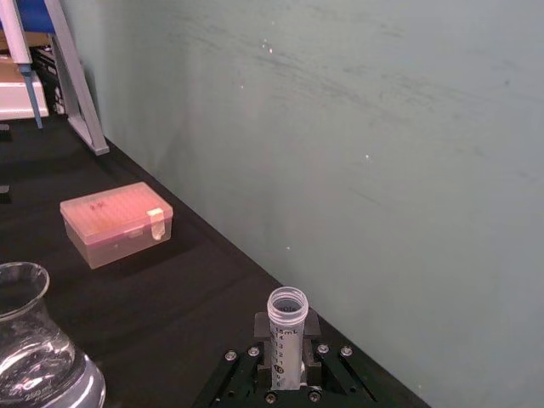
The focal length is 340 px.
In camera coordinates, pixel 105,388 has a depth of thirty centimetres.
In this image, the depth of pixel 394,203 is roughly sixty-eight centimetres.
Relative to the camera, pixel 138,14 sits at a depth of one hundred nine centimetres.
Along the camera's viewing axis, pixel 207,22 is eighty-nine centimetres out.
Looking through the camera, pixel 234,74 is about eighty-eight centimetres away.
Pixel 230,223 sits one hundred eleven centimetres from the camera.
